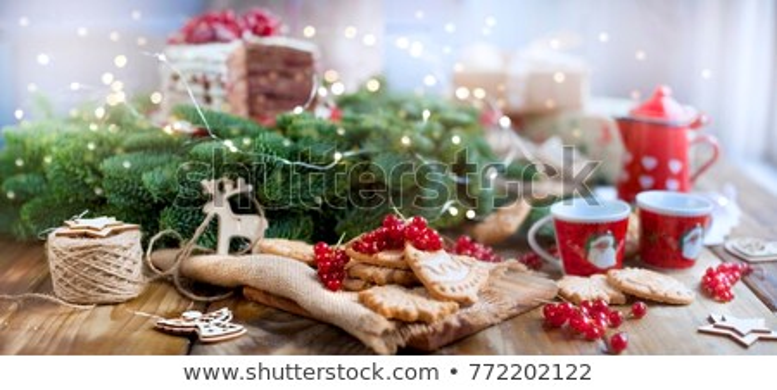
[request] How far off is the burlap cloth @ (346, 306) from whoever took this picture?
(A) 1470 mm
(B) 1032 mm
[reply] (B)
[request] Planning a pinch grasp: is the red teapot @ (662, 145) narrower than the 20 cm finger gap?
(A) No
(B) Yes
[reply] (B)
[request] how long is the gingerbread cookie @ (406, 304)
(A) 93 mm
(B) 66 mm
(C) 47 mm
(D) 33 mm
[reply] (B)
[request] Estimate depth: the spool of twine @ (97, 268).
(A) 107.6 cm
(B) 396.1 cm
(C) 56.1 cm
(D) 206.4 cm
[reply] (A)
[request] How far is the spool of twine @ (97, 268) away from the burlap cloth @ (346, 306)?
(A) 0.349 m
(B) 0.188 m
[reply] (B)
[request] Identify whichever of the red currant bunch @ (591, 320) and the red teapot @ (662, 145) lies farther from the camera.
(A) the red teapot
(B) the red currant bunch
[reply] (A)
